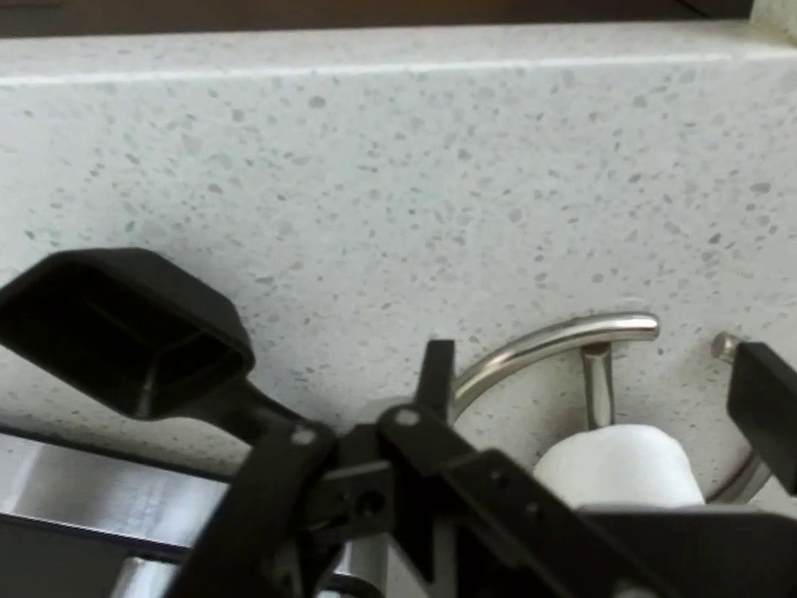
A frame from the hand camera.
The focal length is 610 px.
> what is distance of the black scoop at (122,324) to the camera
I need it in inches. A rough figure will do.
Roughly 7 in.
